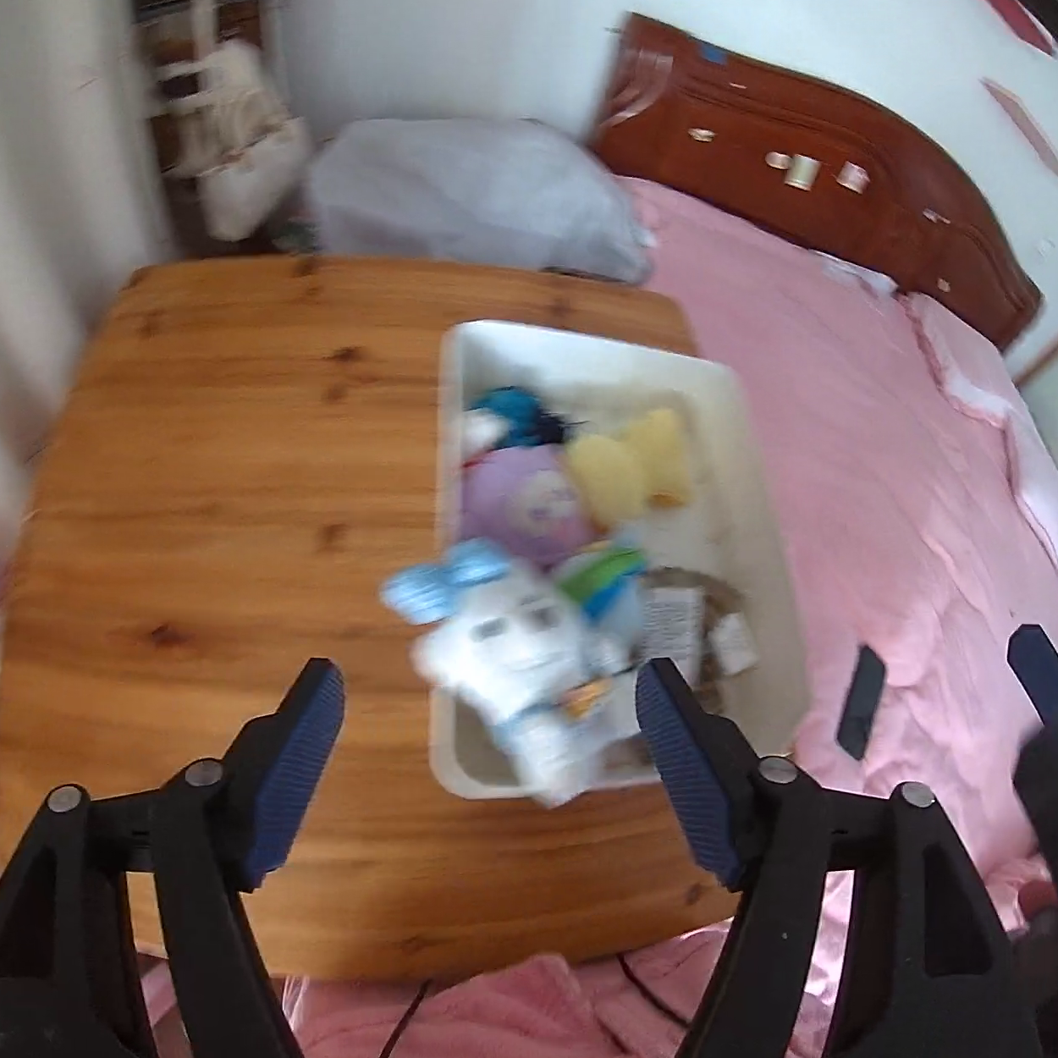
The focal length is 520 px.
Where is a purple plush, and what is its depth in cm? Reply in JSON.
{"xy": [518, 499], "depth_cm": 31.4}
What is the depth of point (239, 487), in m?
0.365
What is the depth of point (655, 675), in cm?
10.5
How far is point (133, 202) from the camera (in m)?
0.416
